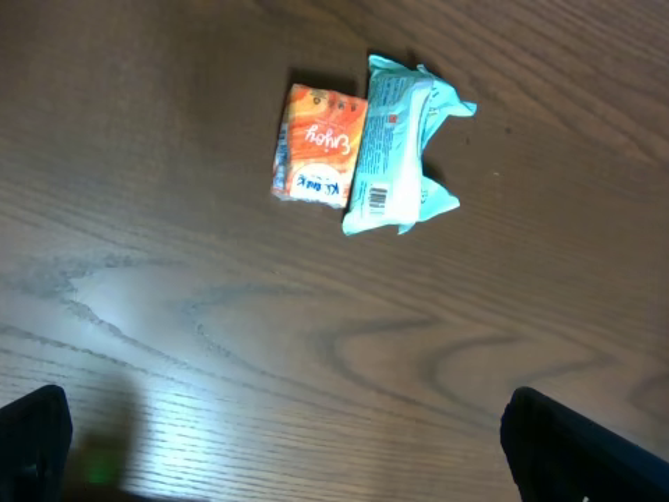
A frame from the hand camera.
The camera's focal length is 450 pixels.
### Would a 2.4 cm slot accommodate the orange box at (x=324, y=120) widthwise?
Options: Yes | No
No

